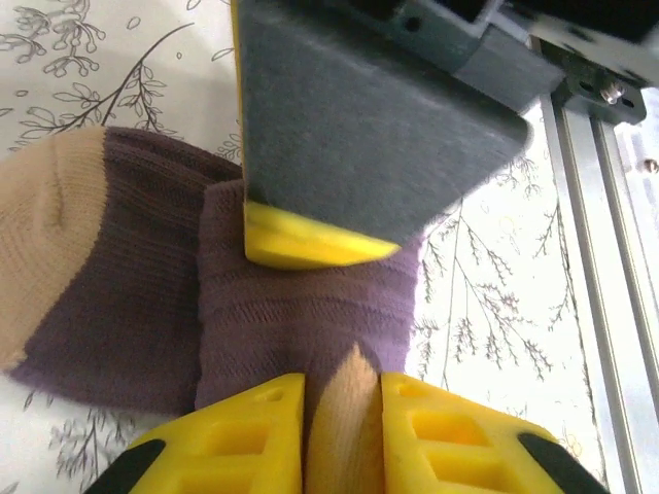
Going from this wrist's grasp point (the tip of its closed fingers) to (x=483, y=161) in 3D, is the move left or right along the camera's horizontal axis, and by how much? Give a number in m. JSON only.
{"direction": "right", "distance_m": 0.025}

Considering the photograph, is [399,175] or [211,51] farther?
[211,51]

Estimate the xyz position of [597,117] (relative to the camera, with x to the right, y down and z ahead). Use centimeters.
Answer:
(16.3, -8.0, 24.4)

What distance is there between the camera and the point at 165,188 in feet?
0.374

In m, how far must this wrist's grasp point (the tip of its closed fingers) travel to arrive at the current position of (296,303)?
0.024

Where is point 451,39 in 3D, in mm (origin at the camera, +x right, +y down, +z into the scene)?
(18, -31, 59)

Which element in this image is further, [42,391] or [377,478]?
[42,391]

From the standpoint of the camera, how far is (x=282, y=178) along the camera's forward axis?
71mm

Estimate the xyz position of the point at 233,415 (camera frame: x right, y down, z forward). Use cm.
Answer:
(-1.8, 3.1, 7.3)

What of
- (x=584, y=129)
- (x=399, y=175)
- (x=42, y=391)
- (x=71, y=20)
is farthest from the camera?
(x=584, y=129)

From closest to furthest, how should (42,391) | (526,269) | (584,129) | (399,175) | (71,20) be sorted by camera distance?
(399,175) < (42,391) < (71,20) < (526,269) < (584,129)

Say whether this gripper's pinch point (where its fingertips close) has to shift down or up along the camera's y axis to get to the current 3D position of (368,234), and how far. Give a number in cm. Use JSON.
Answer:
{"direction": "up", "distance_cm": 3.7}

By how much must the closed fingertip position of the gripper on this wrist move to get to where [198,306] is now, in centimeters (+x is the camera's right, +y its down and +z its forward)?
(-4.0, -1.8, 2.0)

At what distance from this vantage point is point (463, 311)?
161 millimetres

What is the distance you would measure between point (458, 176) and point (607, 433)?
163mm

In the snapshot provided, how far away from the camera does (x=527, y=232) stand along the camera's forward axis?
0.189 metres

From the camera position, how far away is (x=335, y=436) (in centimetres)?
8.0

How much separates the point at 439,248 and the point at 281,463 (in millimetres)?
122

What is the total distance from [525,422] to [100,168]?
0.115m

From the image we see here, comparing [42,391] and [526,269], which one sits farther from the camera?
[526,269]

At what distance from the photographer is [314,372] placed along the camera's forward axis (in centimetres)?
8.8

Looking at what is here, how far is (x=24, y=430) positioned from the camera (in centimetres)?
10.0

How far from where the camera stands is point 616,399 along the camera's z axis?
0.580 feet

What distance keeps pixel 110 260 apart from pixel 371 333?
0.228 ft

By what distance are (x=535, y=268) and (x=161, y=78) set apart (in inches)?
6.92

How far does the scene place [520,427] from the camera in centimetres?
6.6

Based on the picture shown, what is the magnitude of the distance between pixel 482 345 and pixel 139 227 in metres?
0.131
